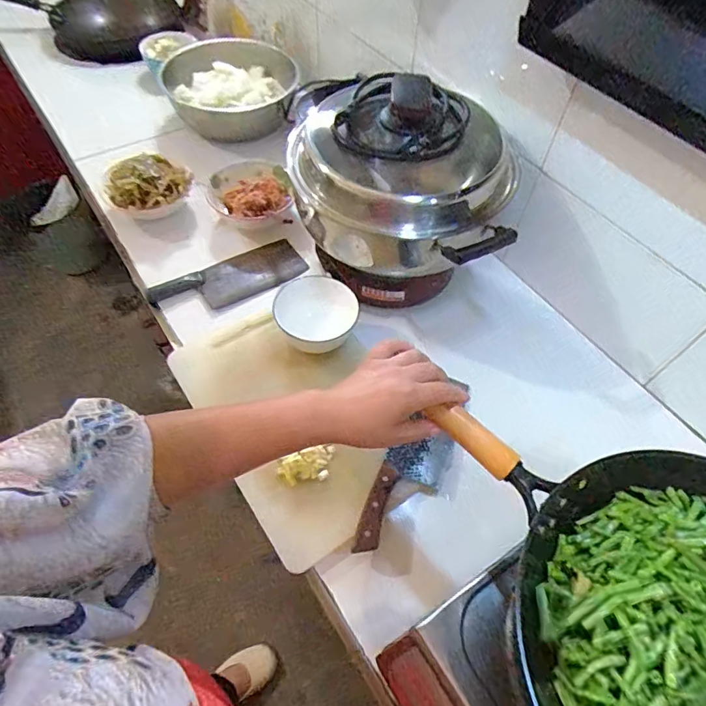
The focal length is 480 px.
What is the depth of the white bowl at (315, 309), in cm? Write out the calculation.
Endpoints: (271, 310), (359, 310)
Real size ≈ 14.4 cm
Apparent size = 359 − 271 = 88 px
Depth = focal length × real size ÷ apparent size = 480 × 14.4 ÷ 88 = 78.5 cm
